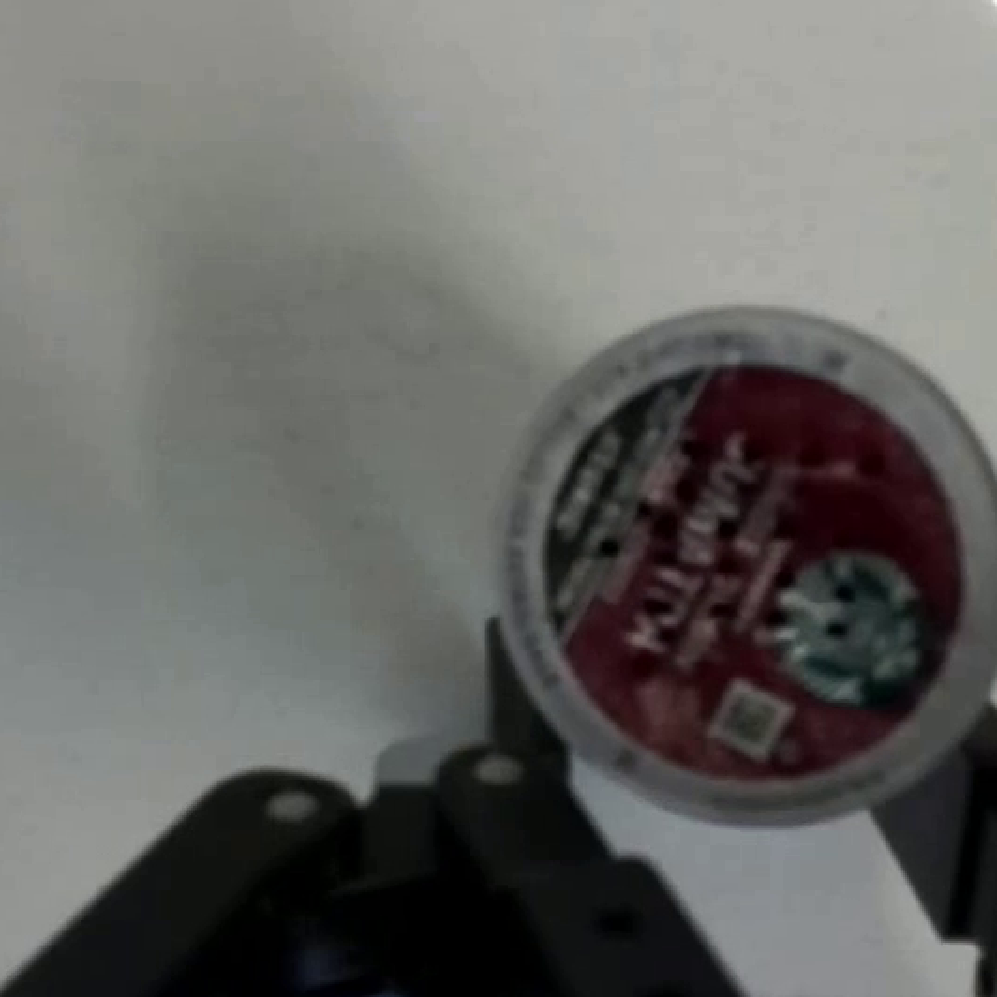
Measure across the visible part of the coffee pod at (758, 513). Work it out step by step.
Physical span ~ 4.7 cm
Edges: (758, 310), (758, 825)
Apparent span = 825 - 310 = 515 px
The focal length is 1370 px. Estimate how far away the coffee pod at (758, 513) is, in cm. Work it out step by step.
Distance = focal length * physical span / apparent span = 1370 * 4.7 / 515 = 12.5 cm
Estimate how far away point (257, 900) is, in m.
0.11
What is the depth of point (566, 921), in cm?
9.8
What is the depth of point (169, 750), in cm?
17.9
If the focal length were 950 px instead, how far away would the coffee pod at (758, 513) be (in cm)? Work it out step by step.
Distance = focal length * physical span / apparent span = 950 * 4.7 / 515 = 8.7 cm
